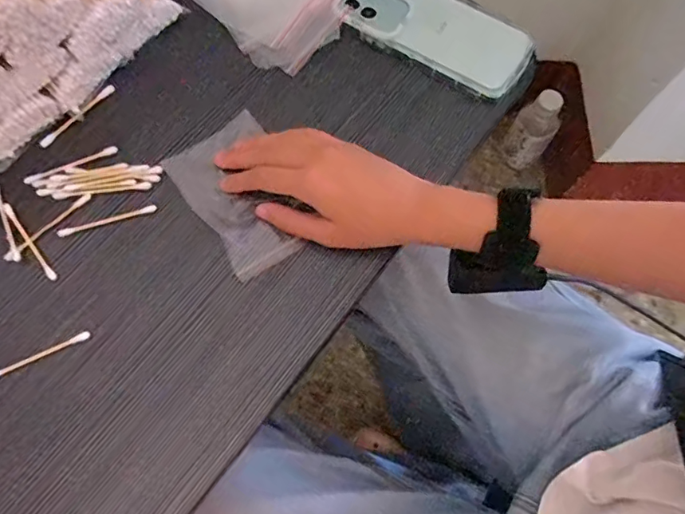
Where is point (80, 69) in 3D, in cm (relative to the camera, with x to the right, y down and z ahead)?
(-19.9, -14.3, 39.5)

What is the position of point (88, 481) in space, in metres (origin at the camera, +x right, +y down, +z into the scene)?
(-0.167, 0.147, 0.357)

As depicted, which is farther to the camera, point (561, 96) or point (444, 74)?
point (561, 96)

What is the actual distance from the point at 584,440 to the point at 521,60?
0.310m

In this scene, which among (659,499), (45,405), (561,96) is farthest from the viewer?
(561,96)

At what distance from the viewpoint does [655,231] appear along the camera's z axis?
1.005 feet

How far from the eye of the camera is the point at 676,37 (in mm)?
543

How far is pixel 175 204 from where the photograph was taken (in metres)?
0.385

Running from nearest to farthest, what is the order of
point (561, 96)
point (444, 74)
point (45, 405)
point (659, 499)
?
point (659, 499), point (45, 405), point (444, 74), point (561, 96)

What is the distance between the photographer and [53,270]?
37.3 cm

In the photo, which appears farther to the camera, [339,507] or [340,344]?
[340,344]

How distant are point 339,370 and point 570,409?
1.501ft

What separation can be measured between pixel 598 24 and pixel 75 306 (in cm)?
63.6

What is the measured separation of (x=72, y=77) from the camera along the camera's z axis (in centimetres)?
39.5

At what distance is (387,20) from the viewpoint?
0.421 meters

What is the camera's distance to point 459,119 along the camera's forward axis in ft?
1.368

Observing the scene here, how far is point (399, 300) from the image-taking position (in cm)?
48.9

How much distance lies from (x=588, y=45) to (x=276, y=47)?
1.442ft

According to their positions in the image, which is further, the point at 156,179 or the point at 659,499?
the point at 156,179

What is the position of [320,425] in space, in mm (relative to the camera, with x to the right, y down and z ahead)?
(-32, 257, 809)

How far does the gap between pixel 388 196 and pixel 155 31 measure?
0.253 metres

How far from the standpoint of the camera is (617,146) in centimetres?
73.9

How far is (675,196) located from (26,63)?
2.884 ft
